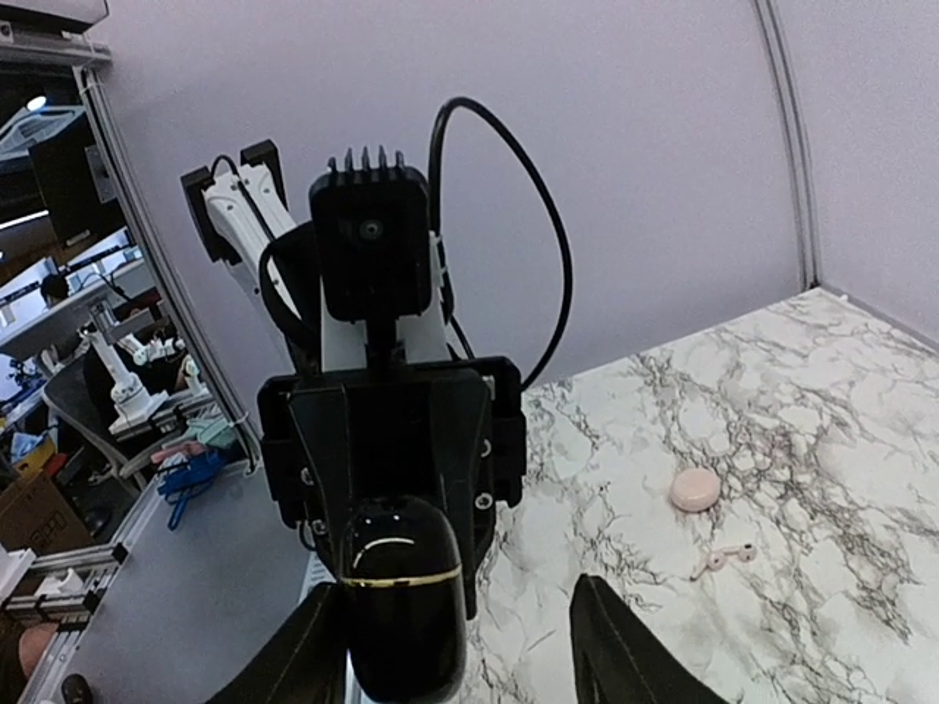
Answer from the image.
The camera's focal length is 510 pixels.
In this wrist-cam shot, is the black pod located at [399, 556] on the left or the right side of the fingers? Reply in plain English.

To bring the tool in line with the black pod located at [399, 556], nudge it left.

